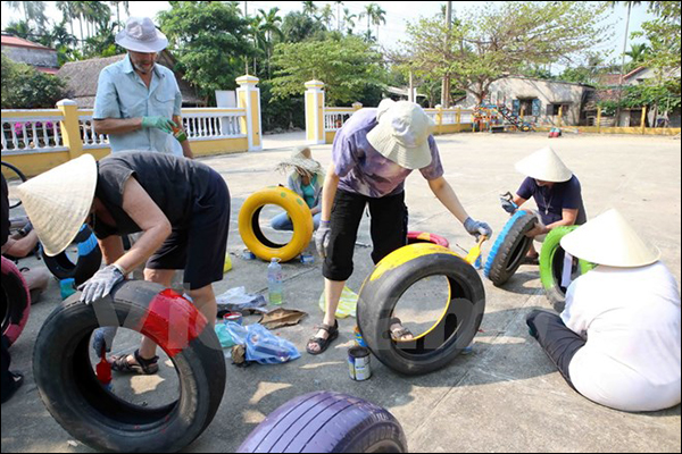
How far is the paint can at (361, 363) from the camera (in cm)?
269.5
